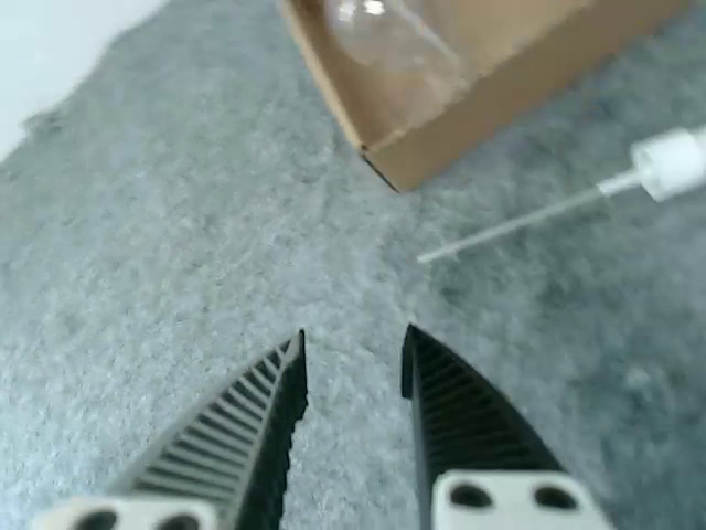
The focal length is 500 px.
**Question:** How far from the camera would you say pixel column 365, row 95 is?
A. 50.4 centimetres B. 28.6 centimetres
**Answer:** B. 28.6 centimetres

